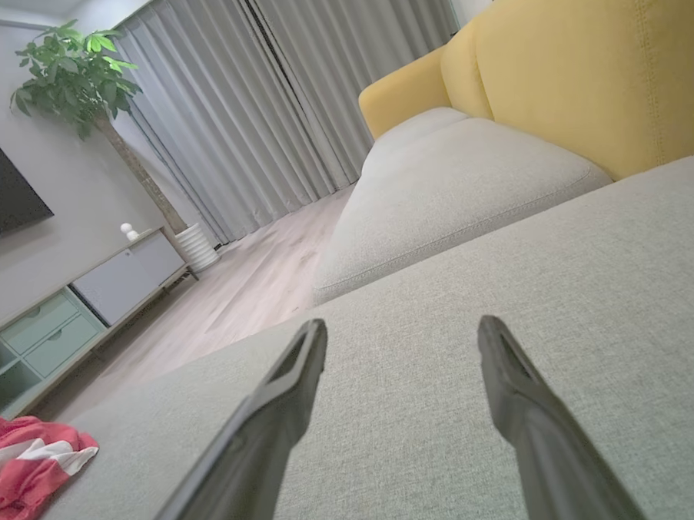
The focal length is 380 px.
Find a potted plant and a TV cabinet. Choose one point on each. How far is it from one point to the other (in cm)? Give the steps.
Potted plant: pixel (78, 74), depth ≈ 250.1 cm
TV cabinet: pixel (44, 322), depth ≈ 185.1 cm
Offset across the image ≈ 172.3 cm
Depth offset = 250.1 − 185.1 = 65.0 cm
Distance = √(offset across the image² + depth offset²) = √(172.3² + 65.0²) = 184.2 cm
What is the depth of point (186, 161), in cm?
362.8
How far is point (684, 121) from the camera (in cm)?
48.8
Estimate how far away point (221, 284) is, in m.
2.554
